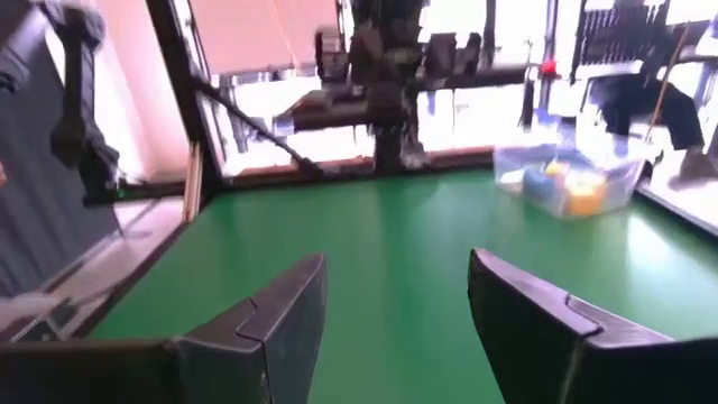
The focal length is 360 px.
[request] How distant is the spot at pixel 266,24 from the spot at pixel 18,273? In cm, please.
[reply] 227.2 cm
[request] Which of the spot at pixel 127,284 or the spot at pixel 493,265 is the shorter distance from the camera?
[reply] The spot at pixel 493,265
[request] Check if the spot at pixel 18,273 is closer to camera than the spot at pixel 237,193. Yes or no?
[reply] No
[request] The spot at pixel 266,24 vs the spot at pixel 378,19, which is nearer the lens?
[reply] The spot at pixel 378,19
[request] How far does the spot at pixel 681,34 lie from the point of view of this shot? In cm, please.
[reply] 202.3 cm
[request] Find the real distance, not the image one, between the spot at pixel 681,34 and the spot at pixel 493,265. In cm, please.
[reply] 277.0 cm
